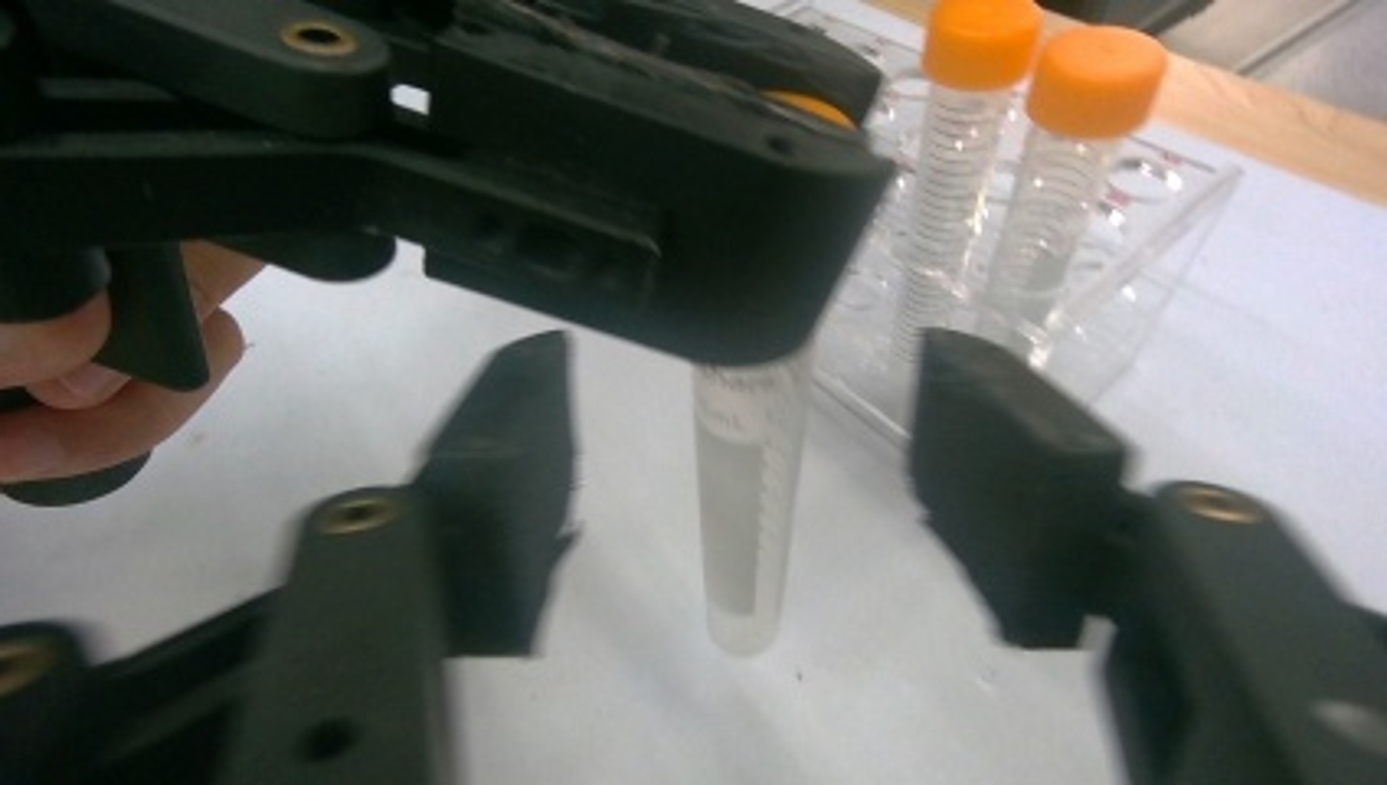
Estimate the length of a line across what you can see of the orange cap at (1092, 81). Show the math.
Actual size ≈ 2.0 cm
Opposite edges: (1037, 66), (1154, 98)
Apparent size = √((1154 − 1037)² + (98 − 66)²) = 121 px
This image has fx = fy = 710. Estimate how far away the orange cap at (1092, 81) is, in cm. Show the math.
Depth = focal length × actual size ÷ apparent size = 710 × 2.0 ÷ 121 = 11.7 cm
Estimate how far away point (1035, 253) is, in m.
0.149
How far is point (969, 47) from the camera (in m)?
0.132
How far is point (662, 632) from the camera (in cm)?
18.8
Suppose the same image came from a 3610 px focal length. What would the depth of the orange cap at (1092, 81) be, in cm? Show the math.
Depth = focal length × actual size ÷ apparent size = 3610 × 2.0 ÷ 121 = 59.7 cm
